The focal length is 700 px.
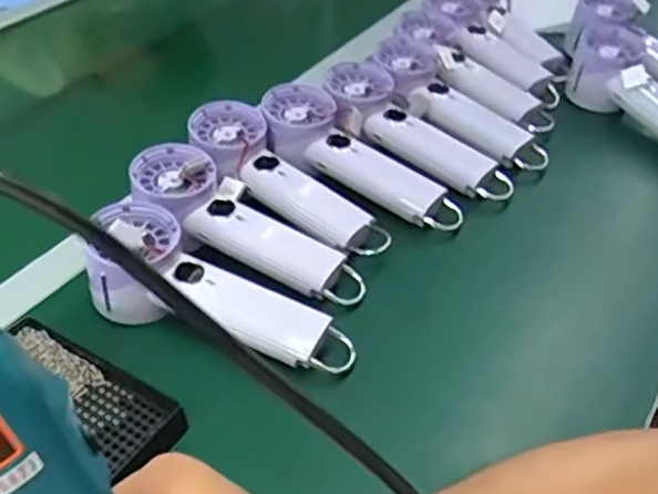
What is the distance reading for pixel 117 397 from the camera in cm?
42.4

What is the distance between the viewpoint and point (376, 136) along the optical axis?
0.618 metres

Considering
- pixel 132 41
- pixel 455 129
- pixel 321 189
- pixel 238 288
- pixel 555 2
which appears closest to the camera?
pixel 238 288

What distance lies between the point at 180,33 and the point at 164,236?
0.920 metres

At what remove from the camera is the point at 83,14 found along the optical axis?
141.4cm

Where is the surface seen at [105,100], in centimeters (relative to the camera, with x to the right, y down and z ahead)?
(-42.0, -27.6, 131.4)

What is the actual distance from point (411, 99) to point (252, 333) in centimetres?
28.9

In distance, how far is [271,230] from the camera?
519mm

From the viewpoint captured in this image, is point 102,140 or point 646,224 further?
point 102,140

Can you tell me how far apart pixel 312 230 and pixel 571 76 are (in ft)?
1.139

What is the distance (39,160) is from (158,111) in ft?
0.778

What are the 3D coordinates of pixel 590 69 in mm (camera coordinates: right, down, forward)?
(256, -174, 682)

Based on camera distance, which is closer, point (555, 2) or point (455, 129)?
point (455, 129)

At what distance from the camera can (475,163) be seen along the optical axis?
1.951ft

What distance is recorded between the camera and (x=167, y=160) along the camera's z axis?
1.777 feet

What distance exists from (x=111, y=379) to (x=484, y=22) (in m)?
0.555

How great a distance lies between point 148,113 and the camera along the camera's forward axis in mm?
1344

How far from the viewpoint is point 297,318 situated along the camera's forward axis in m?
0.458

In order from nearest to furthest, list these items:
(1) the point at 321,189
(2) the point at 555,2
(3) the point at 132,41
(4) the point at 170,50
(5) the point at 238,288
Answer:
1. (5) the point at 238,288
2. (1) the point at 321,189
3. (2) the point at 555,2
4. (4) the point at 170,50
5. (3) the point at 132,41

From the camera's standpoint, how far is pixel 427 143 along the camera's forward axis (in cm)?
61.0

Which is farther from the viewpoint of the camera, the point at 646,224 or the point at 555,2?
the point at 555,2

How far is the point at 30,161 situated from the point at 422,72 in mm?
873

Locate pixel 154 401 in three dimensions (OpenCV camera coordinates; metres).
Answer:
(-0.105, 0.093, 0.421)
